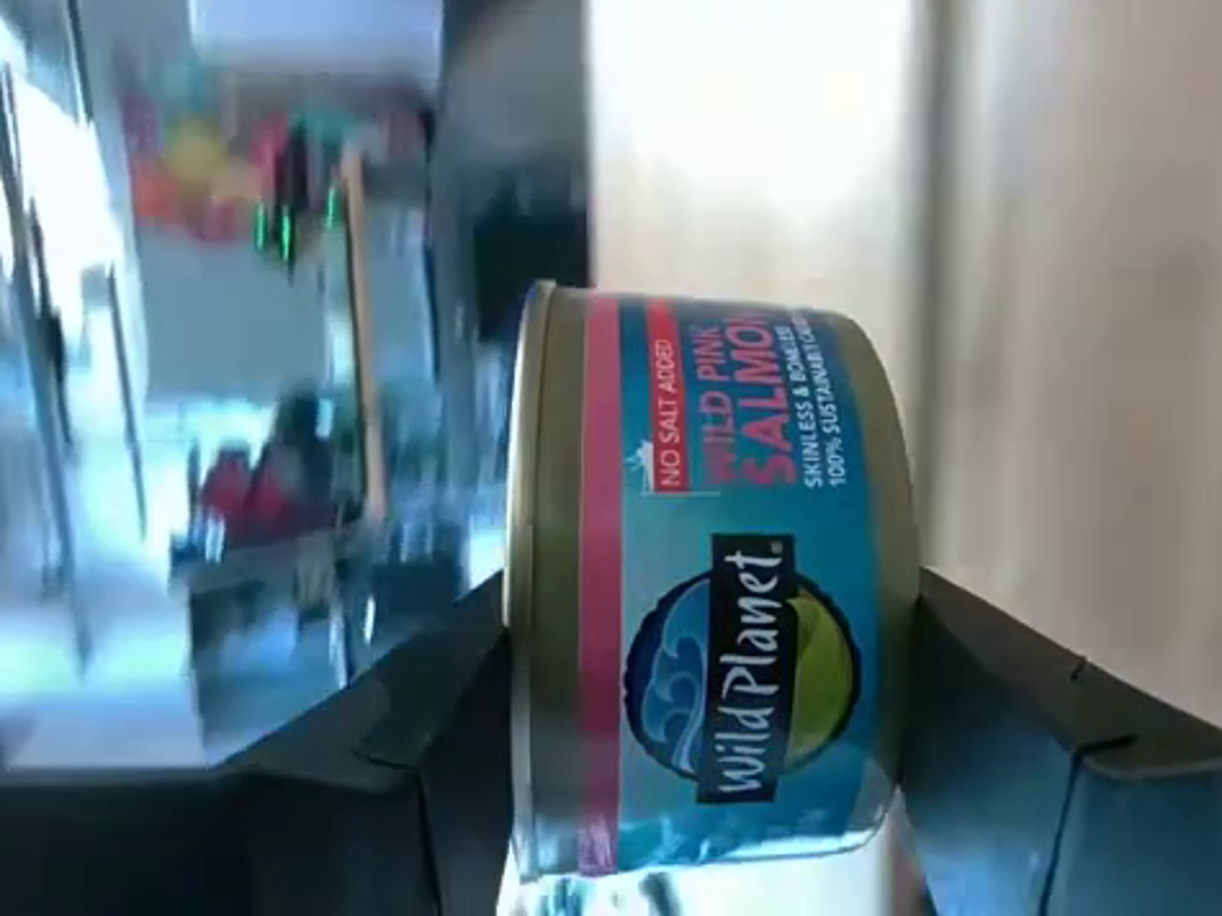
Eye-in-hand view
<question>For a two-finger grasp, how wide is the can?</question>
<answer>roughly 4.5 centimeters</answer>
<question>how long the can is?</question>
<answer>roughly 6.9 centimeters</answer>
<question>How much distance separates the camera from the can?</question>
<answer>roughly 8.9 centimeters</answer>
